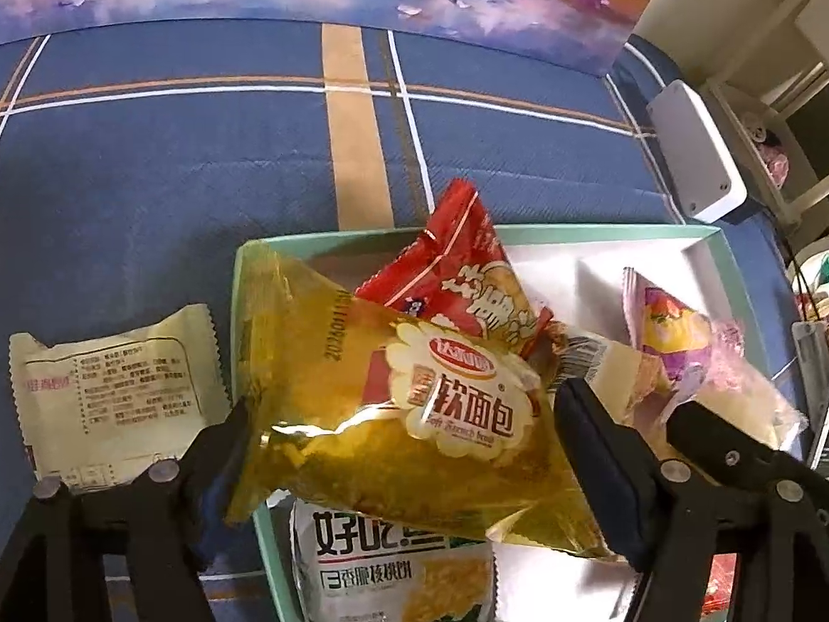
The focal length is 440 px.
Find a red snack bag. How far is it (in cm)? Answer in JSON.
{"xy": [467, 270], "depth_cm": 14.4}
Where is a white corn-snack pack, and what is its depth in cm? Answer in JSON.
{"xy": [388, 571], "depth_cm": 11.2}
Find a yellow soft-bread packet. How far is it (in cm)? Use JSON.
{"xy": [418, 413], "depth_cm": 9.0}
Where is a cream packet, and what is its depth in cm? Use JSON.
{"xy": [119, 391], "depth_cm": 11.8}
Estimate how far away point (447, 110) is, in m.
0.246
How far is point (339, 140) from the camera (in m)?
0.211
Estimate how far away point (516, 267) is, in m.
0.207
